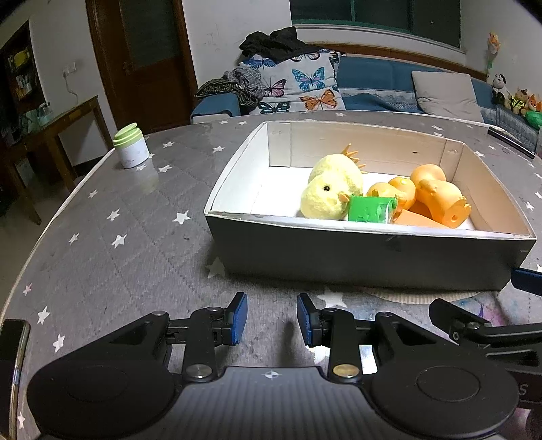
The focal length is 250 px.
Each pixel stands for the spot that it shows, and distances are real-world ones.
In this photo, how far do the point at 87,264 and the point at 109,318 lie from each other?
103 mm

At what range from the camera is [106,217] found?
315 mm

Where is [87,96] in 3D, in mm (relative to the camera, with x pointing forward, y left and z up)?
(1576, 1730, 1317)

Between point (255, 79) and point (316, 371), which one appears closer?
point (316, 371)

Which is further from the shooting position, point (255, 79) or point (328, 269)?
point (255, 79)

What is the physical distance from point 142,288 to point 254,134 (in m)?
0.205

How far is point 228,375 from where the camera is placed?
6.0 cm

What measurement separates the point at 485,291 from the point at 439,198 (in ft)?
0.345

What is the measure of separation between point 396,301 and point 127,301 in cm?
24.7

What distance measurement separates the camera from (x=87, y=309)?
0.673 ft

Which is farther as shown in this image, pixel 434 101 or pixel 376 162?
pixel 434 101

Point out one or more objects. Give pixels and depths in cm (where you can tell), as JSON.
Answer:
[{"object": "yellow plush chick", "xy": [330, 193], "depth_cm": 22.4}, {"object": "green lid", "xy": [128, 133], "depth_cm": 39.1}, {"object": "phone", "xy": [12, 355]}]

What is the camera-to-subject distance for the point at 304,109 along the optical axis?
54.05 inches

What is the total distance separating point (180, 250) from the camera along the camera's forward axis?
0.254 m

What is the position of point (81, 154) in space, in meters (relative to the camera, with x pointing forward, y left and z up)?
(1.993, 2.047, 0.895)

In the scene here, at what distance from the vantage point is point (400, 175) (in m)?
0.308

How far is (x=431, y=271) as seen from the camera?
0.167 m

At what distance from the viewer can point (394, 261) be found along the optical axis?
16.6 cm
